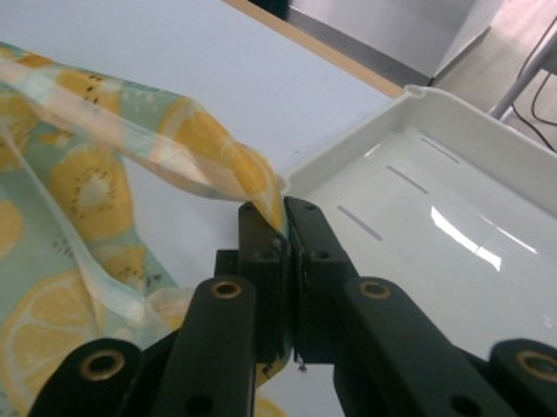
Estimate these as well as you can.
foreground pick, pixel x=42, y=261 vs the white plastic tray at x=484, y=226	Pixel x=42, y=261.
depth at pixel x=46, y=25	0.328 meters.
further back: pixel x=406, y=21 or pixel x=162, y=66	Pixel x=406, y=21.
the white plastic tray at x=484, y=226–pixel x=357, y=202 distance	0.091 meters.
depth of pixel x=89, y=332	0.164 meters.
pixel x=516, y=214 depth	0.288 meters.
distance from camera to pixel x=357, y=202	0.263 meters.
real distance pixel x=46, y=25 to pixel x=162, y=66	0.122 meters.
